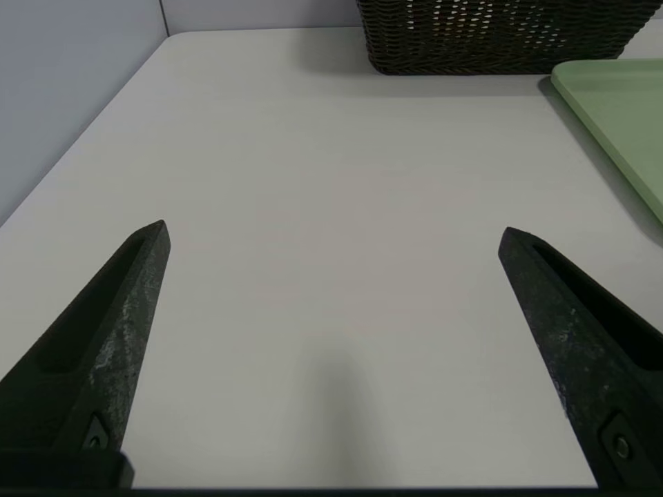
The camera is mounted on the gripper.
Point (451,88) is how far from the camera?
=> 43.3 cm
Is point (54,295) farther from the camera than point (33,449), or is it the other way around?
=> point (54,295)
how far away is point (83,363) from the camera in this shot
=> 7.2 cm
